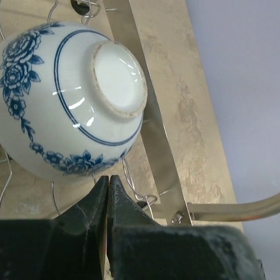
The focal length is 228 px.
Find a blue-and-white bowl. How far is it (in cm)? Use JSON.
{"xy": [67, 99], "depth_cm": 11.8}
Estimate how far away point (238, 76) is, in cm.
53.8
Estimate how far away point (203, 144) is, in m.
0.47
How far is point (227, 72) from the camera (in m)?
0.55
